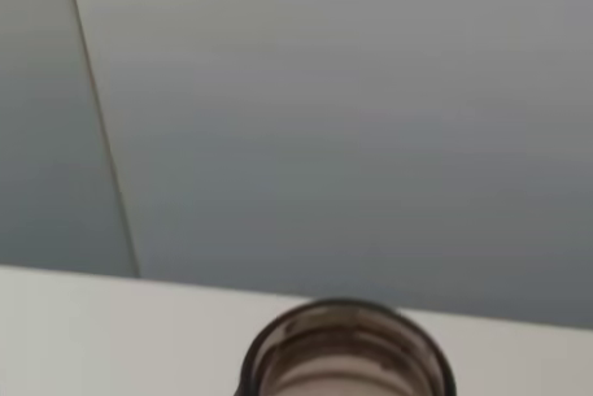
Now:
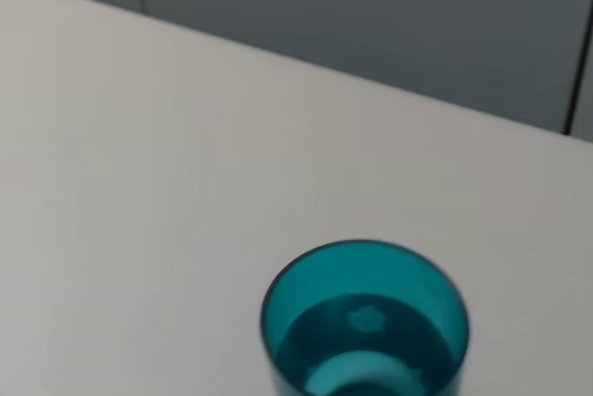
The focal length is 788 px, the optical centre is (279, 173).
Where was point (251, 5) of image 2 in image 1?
out of view
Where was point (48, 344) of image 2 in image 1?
out of view
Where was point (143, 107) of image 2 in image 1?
out of view
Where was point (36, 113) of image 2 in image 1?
out of view
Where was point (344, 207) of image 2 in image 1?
out of view
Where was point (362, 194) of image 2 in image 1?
out of view
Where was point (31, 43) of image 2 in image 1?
out of view
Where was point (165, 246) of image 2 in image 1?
out of view
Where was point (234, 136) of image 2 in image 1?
out of view
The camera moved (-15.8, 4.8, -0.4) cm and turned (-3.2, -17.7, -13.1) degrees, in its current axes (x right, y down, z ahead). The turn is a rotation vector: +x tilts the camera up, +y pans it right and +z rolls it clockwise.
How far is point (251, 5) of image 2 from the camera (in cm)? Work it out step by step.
In image 1: out of view, so can't triangulate
Depth by eye ≈ 70.3 cm
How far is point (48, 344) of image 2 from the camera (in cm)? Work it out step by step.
In image 1: out of view, so can't triangulate
Depth by eye ≈ 37.5 cm
